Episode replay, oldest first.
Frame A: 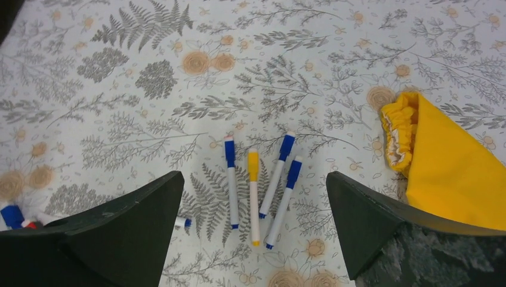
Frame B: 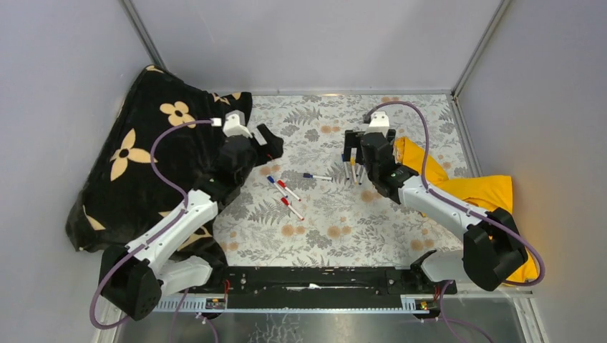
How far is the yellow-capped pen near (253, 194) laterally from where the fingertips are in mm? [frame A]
left: 2mm
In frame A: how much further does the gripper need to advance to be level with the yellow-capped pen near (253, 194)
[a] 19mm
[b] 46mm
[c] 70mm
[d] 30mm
[c]
